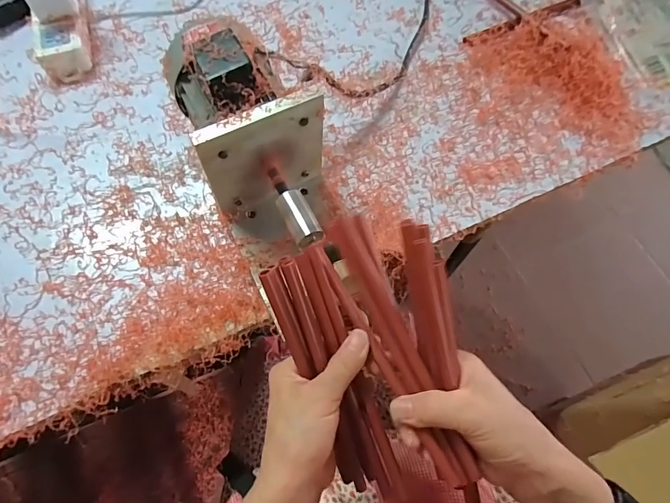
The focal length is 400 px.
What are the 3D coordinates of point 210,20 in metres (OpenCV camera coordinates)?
(-0.116, -0.211, 0.371)

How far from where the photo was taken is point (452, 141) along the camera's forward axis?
0.468 metres

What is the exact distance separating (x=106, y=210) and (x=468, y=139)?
0.406 metres

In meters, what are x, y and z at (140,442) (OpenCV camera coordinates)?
(-0.504, 0.495, 0.970)

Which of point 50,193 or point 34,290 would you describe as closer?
point 34,290

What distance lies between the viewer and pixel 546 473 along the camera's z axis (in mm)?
260

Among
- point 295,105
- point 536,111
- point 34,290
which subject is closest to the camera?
point 295,105

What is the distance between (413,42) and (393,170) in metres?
0.193

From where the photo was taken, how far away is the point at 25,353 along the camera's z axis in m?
0.346

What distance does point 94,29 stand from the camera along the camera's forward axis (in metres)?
0.520

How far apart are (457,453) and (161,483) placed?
3.163 ft

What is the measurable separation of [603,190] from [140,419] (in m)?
1.567

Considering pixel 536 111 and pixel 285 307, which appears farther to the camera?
pixel 536 111

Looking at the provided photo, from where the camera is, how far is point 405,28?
1.762ft

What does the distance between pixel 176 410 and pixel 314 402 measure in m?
0.908

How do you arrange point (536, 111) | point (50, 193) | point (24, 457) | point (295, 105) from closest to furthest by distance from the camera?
1. point (295, 105)
2. point (50, 193)
3. point (536, 111)
4. point (24, 457)

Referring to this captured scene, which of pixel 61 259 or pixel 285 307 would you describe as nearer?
pixel 285 307

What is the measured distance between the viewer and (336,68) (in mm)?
506

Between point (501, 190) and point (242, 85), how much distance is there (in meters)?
0.285

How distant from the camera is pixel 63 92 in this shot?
1.556 ft

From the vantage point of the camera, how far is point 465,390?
275 millimetres

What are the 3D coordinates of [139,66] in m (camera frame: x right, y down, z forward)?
(-0.248, -0.233, 0.497)

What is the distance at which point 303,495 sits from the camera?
247mm
